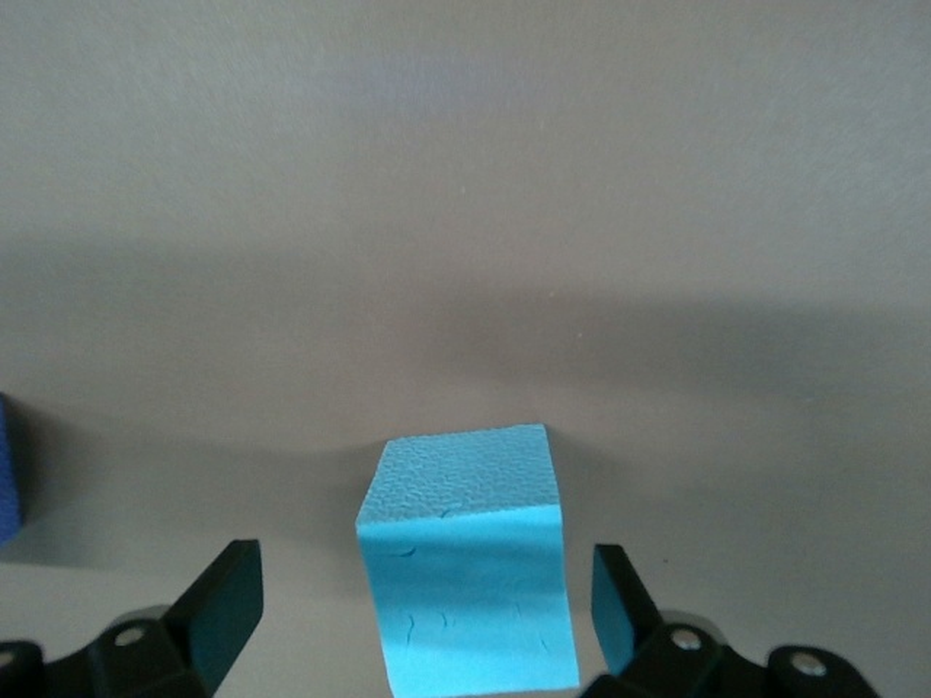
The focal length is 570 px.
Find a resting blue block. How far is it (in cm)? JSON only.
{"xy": [460, 516], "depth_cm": 15.3}
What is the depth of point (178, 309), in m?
0.199
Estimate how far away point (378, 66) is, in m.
0.177
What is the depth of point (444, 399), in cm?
20.5
